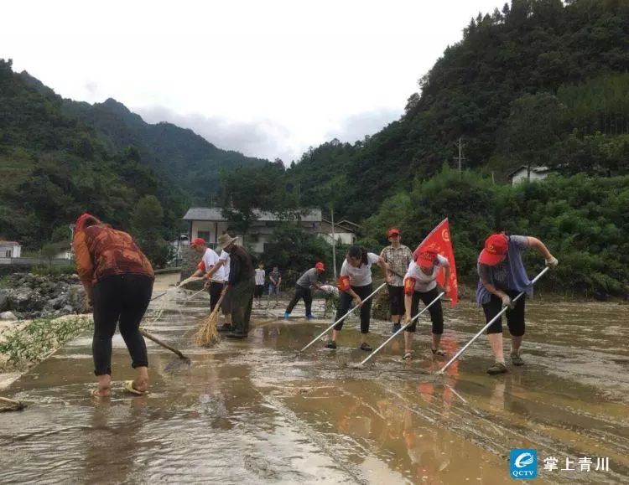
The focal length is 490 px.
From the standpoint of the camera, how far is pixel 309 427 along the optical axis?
3119mm

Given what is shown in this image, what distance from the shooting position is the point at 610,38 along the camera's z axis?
62.2 metres

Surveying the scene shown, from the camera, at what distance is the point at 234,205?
35.7 m

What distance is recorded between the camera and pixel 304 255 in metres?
31.2

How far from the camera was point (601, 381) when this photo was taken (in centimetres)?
459

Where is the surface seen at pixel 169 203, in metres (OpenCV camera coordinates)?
(-23.73, -6.47, 79.69)

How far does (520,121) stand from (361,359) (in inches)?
1872

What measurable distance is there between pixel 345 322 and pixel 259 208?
2624cm

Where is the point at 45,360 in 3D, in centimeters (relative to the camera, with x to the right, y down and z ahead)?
(-299, 131, 540)

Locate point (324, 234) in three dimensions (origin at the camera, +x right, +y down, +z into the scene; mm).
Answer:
(836, -669, 38750)

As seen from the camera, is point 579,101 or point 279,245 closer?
point 279,245

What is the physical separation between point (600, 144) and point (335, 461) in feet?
141

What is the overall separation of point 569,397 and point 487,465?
1918mm

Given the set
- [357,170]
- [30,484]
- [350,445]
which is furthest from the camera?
[357,170]

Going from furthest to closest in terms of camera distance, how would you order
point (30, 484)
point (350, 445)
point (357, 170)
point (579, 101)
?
1. point (357, 170)
2. point (579, 101)
3. point (350, 445)
4. point (30, 484)

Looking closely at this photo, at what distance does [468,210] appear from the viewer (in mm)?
28766

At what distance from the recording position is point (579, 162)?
3800 cm

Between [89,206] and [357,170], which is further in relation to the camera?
[357,170]

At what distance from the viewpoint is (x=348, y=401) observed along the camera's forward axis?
12.2ft

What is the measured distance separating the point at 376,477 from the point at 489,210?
2877 centimetres

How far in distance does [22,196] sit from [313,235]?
139 ft

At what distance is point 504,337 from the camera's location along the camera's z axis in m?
7.80

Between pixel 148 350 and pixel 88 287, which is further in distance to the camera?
pixel 148 350
